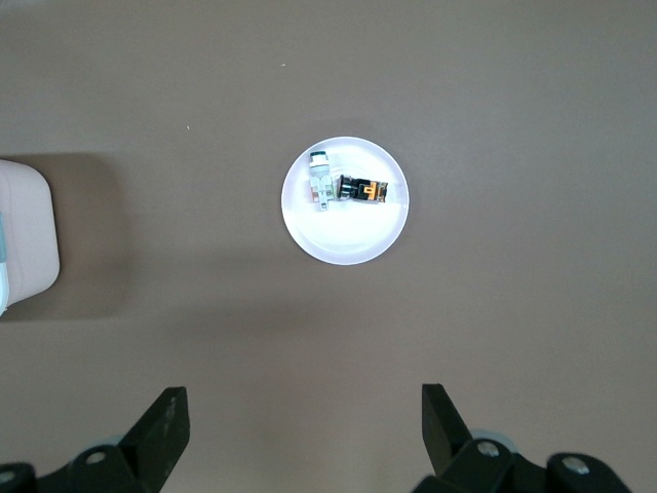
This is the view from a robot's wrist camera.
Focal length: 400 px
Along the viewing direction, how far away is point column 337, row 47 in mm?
Roughly 566 mm.

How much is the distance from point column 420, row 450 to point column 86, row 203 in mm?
649 mm

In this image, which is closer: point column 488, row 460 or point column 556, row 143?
It's point column 488, row 460.

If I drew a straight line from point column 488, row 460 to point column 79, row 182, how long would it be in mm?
Close to 676 mm.

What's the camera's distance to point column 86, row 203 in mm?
606 mm.

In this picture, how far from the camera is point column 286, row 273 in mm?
It's roughly 607 mm from the lens.

